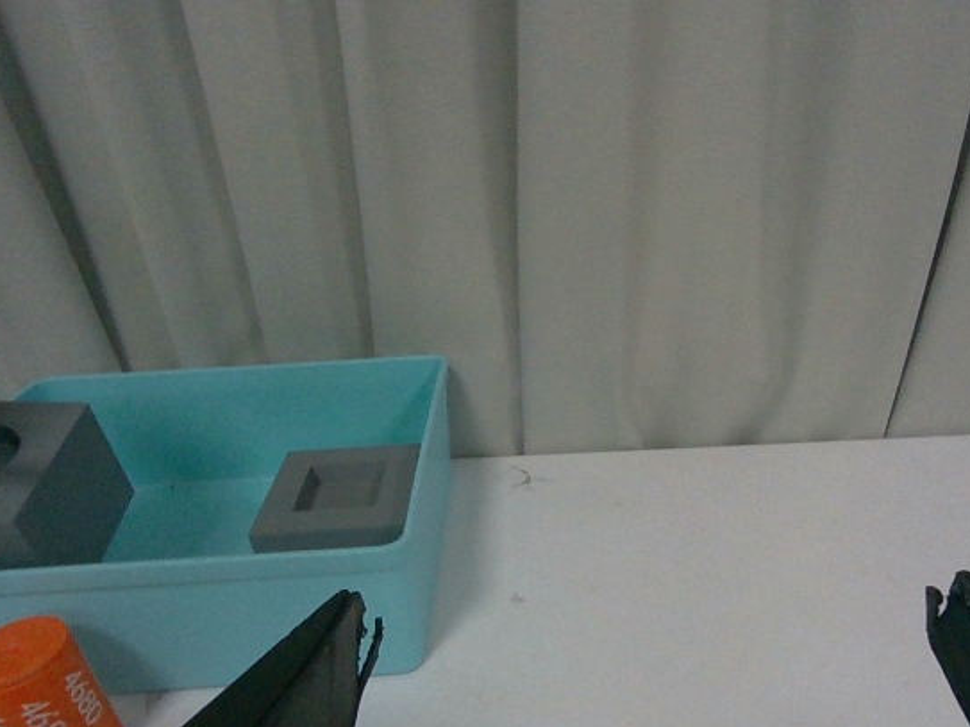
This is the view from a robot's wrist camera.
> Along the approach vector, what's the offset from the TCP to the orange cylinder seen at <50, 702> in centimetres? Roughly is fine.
15
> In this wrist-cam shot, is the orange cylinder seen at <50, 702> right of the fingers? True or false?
false
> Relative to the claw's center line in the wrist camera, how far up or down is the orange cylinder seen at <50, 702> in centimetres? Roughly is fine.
down by 21
